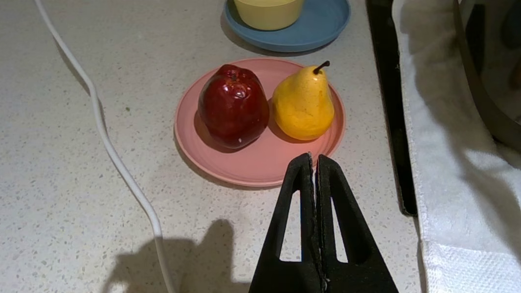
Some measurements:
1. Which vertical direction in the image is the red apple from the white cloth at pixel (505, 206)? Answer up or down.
up
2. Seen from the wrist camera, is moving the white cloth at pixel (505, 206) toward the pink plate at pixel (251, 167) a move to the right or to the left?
left
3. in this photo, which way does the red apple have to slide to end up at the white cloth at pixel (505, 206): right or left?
right
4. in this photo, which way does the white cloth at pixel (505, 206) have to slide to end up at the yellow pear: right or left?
left
